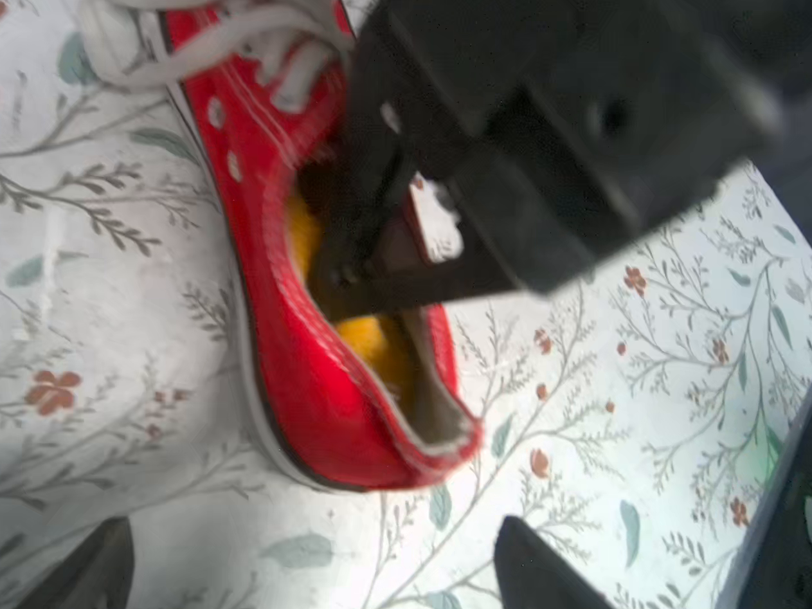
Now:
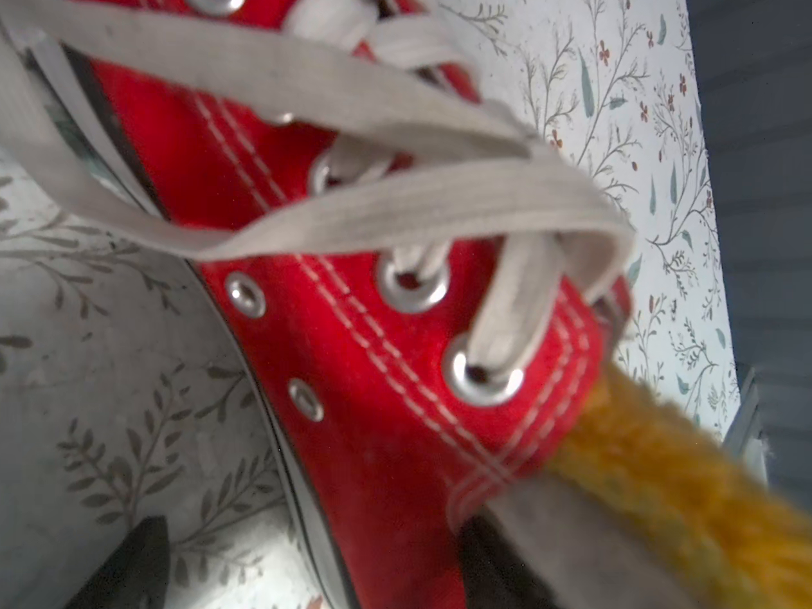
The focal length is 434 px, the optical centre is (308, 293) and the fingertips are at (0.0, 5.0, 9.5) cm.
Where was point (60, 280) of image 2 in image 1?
[171, 210]
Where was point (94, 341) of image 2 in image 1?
[192, 241]
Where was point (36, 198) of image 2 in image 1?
[154, 171]
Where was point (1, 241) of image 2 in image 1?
[141, 193]
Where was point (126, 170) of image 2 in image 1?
[188, 132]
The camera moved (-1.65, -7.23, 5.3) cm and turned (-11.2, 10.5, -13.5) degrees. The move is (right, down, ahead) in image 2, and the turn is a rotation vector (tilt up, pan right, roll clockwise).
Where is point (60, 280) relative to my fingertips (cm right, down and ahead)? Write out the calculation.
Match in image 1: (171, 210)
Lens distortion: small
Corrected for the turn = (171, 210) rotated by (11.2, -10.5, 13.5) degrees = (103, 62)
Disparity in y = 62 − 280 = -218 px
Pixels from centre = 62 − 293 = -231 px
Depth = (focal length × move down − pixels from centre × move ahead) / disparity = (434 × (-7.23) − (-231) × 5.3) / (-218) = (-3137.82 − (-1224.3)) / (-218) = -1913.52 / (-218) = 8.8 cm
Right of the camera = (x − centre x) × depth / focal length = (60 − 308) × 8.8 / 434 = -5.0 cm
Down from the camera = (y − centre y) × depth / focal length = (280 − 293) × 8.8 / 434 = -0.3 cm
From the fingertips = (right, down, depth) − fingertips = (-5.0, -0.3, 8.8) − (0.0, 5.0, 9.5) = (-5.0, -5.3, -0.7) cm
Between the fingers? no
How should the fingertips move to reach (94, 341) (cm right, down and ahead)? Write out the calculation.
Match in image 1: (192, 241)
Lens distortion: small
Corrected for the turn = (192, 241) rotated by (11.2, -10.5, 13.5) degrees = (122, 106)
Disparity in y = 106 − 341 = -235 px
Pixels from centre = 106 − 293 = -187 px
Depth = (focal length × move down − pixels from centre × move ahead) / disparity = (434 × (-7.23) − (-187) × 5.3) / (-235) = (-3137.82 − (-991.1)) / (-235) = -2146.72 / (-235) = 9.1 cm
Right of the camera = (x − centre x) × depth / focal length = (94 − 308) × 9.1 / 434 = -4.5 cm
Down from the camera = (y − centre y) × depth / focal length = (341 − 293) × 9.1 / 434 = 1.0 cm
From the fingertips = (right, down, depth) − fingertips = (-4.5, 1.0, 9.1) − (0.0, 5.0, 9.5) = (-4.5, -4.0, -0.4) cm
Between the fingers? no
